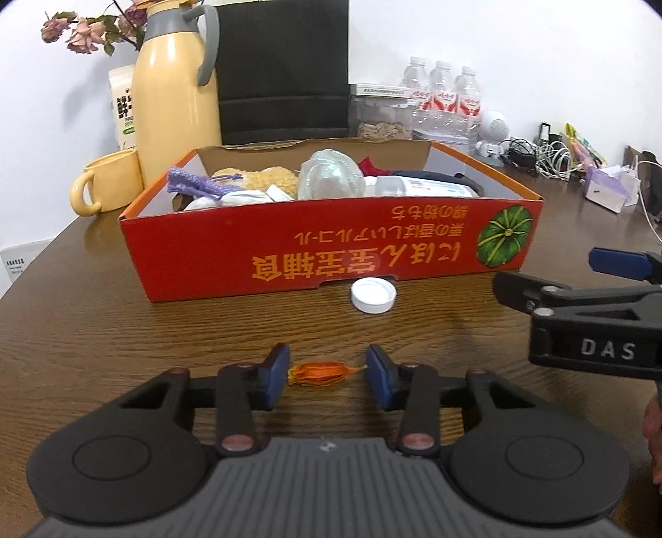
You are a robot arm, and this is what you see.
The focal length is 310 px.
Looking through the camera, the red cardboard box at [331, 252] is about 20.6 cm away.
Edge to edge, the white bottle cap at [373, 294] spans 3.2 cm.
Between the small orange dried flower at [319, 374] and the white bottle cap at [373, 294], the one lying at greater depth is the white bottle cap.
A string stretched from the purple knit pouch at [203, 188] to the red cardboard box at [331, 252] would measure 9.3 cm.
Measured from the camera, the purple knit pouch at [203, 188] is 17.5 cm away.
